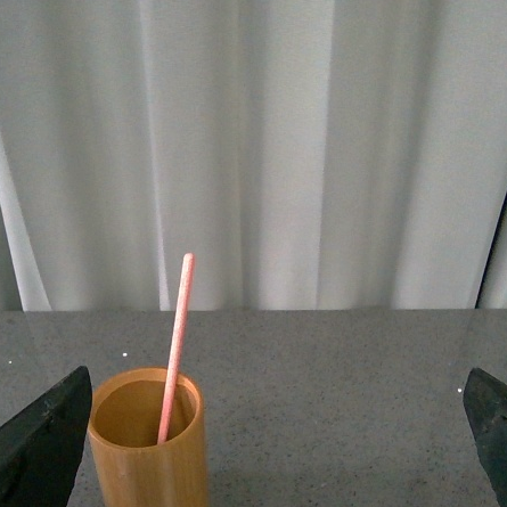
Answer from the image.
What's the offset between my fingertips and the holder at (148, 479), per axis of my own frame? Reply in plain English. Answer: Looks like 6.2 centimeters to the left, 19.0 centimeters down and 11.2 centimeters forward.
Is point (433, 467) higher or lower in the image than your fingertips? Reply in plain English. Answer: In the image, point (433, 467) appears lower than the fingertips.
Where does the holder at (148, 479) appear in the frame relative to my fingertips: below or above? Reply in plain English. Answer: In the frame, the holder at (148, 479) is below the fingertips.
